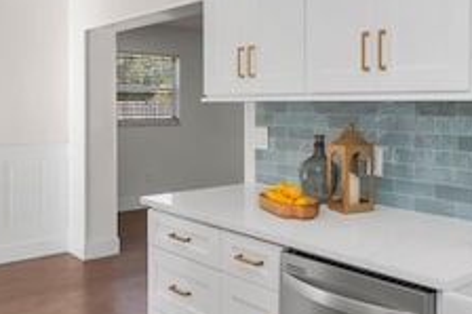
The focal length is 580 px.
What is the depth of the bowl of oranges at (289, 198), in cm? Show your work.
Opposite edges: (258, 193), (319, 211)
Real size: about 24.2 cm
Size in pixels = sqrt((319 - 258)^2 + (211 - 193)^2) = 64 px
Distance = focal length * real size / size in pixels = 580 * 24.2 / 64 = 219.3 cm
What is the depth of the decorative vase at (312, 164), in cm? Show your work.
Opposite edges: (318, 134), (319, 202)
Real size: about 28.4 cm
Size in pixels = sqrt((319 - 318)^2 + (202 - 134)^2) = 68 px
Distance = focal length * real size / size in pixels = 580 * 28.4 / 68 = 242.2 cm
